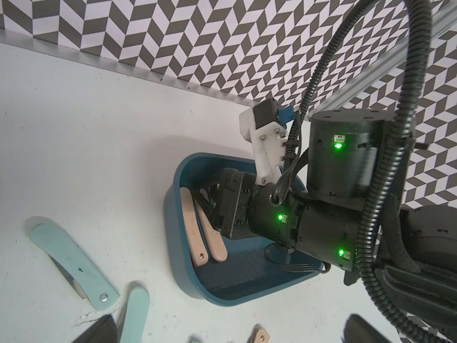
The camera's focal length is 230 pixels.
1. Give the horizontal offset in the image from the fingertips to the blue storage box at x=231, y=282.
For the fingers to line up with the blue storage box at x=231, y=282, the hand should shift 0.016 meters right.
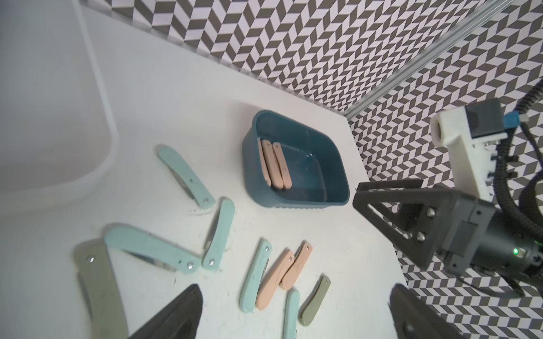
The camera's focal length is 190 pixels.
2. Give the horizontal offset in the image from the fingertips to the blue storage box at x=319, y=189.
For the fingers to line up with the blue storage box at x=319, y=189, the hand should shift 0.082 meters right.
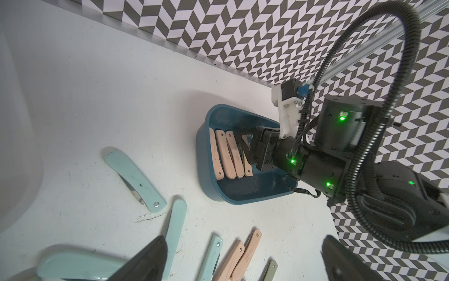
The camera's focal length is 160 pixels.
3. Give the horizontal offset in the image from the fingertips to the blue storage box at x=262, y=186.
For the fingers to line up with the blue storage box at x=262, y=186, the hand should shift 0.063 meters right.
